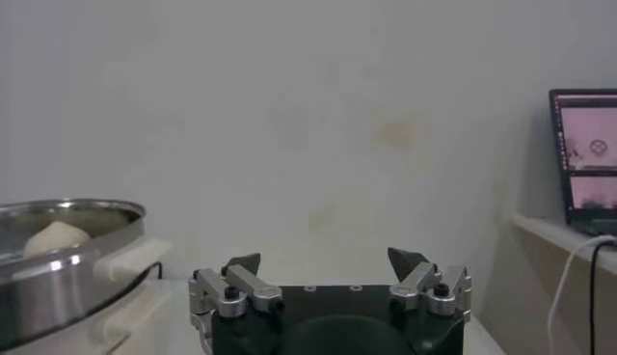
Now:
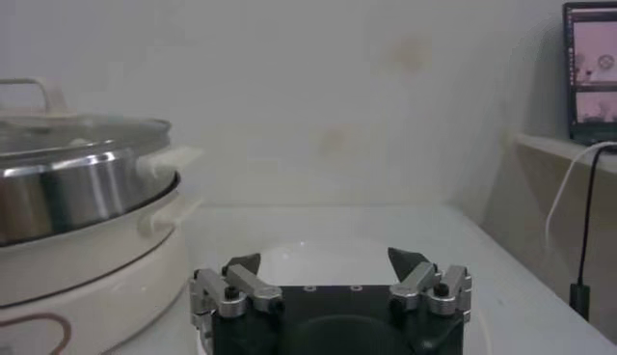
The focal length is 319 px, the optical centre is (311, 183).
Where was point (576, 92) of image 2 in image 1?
[571, 176]
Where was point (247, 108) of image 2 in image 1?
[240, 182]
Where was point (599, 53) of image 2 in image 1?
[590, 138]
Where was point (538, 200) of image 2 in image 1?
[542, 282]
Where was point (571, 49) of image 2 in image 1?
[560, 133]
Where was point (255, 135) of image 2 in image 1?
[247, 208]
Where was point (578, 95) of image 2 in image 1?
[573, 179]
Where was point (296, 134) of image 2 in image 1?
[287, 209]
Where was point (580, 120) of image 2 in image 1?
[577, 205]
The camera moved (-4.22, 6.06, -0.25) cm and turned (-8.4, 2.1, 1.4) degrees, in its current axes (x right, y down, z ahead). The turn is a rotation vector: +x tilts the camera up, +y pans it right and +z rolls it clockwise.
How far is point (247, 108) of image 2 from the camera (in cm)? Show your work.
In image 1: (240, 182)
Lens distortion: small
With the camera's turn undone = (240, 182) rotated by (8.4, -2.1, -1.4) degrees = (226, 137)
Parallax in y = 137 - 108 = 29 px
Pixels from centre = 137 - 183 = -46 px
Depth = (focal length · move down - pixels from centre · move ahead) / parallax = (319 · 6.06 - (-46) · (-0.25)) / 29 = (1933.14 - 11.5) / 29 = 1921.64 / 29 = 66.3 cm
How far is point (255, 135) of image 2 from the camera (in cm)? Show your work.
In image 1: (247, 208)
Lens distortion: small
With the camera's turn undone = (247, 208) rotated by (8.4, -2.1, -1.4) degrees = (235, 163)
Parallax in y = 163 - 135 = 28 px
Pixels from centre = 163 - 183 = -20 px
Depth = (focal length · move down - pixels from centre · move ahead) / parallax = (319 · 6.06 - (-20) · (-0.25)) / 28 = (1933.14 - 5) / 28 = 1928.14 / 28 = 68.9 cm
